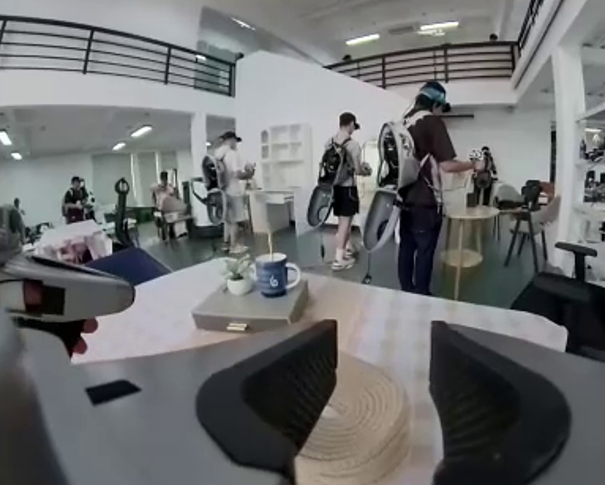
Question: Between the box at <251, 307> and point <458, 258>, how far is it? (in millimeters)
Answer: about 1808 mm

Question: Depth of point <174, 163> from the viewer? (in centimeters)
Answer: about 710.1 cm

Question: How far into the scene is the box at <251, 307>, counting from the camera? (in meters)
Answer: about 0.566 m

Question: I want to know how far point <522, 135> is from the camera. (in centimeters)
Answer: about 331.0 cm

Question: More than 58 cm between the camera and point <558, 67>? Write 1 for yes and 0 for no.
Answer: 1

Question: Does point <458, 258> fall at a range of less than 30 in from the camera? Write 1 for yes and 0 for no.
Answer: 0

